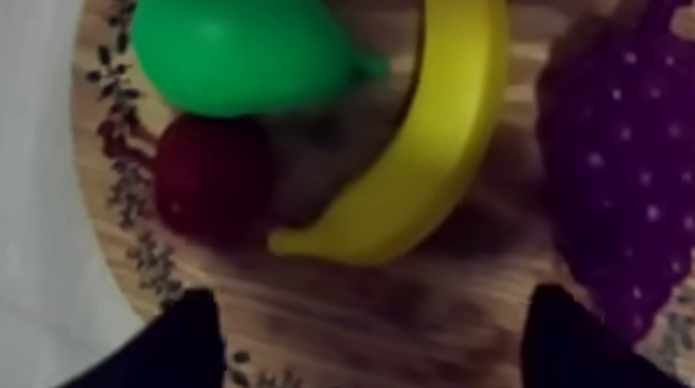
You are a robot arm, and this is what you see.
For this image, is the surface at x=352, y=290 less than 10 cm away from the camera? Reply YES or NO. NO
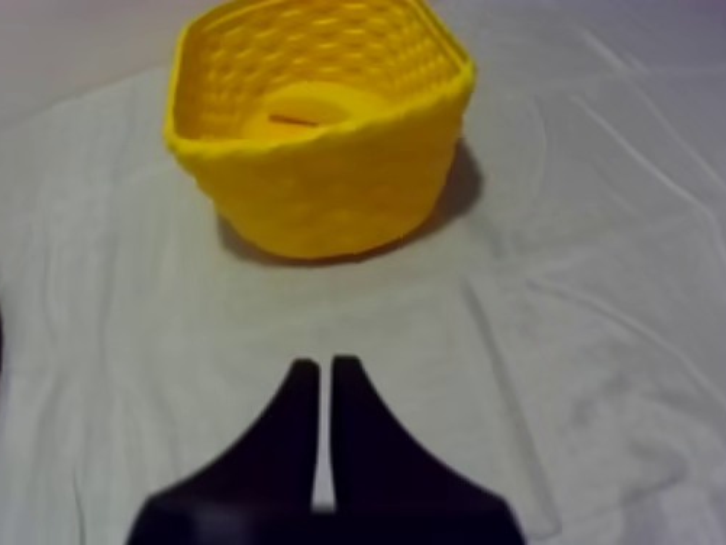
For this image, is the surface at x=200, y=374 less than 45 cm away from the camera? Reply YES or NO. YES
